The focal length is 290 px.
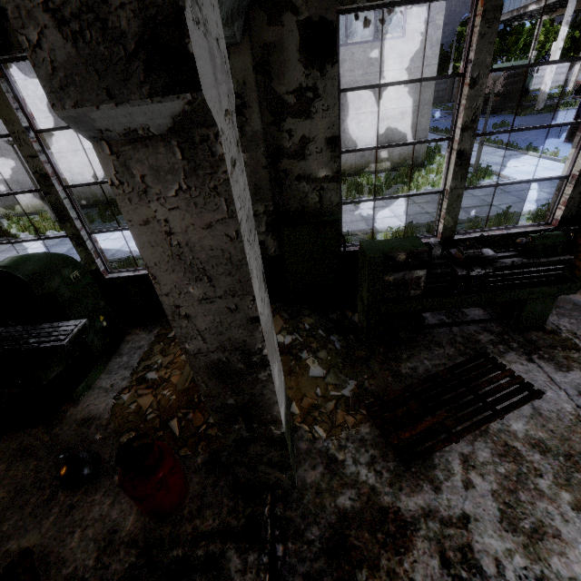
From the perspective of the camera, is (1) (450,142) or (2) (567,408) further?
(1) (450,142)

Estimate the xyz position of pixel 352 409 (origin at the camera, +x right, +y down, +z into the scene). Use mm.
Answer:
(785, 1507, 3668)

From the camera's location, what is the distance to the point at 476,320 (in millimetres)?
4477

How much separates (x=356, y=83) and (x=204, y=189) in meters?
13.7

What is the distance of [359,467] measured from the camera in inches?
123

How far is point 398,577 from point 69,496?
135 inches

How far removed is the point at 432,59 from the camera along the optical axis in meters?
11.6

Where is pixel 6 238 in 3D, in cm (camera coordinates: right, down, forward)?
(-1163, -214, 1191)

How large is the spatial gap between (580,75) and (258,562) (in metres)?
73.5

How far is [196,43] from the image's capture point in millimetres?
1010

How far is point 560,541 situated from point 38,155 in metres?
7.39

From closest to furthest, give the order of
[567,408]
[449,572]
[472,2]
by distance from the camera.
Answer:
[449,572] < [567,408] < [472,2]

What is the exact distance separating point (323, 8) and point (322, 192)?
2.13 meters

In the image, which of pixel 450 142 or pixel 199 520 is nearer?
pixel 199 520

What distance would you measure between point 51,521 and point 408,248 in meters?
5.04

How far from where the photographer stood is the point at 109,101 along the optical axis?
3.38ft

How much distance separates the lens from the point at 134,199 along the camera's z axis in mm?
1357

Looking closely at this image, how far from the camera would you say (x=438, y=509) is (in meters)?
2.73

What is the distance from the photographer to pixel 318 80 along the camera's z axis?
3.79m

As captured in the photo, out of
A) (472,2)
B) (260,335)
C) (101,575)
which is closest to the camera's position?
(260,335)

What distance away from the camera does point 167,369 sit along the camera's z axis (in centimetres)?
452

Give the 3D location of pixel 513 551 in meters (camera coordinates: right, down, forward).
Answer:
(1.87, 2.19, 2.44)

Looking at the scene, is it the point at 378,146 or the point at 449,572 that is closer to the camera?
the point at 449,572
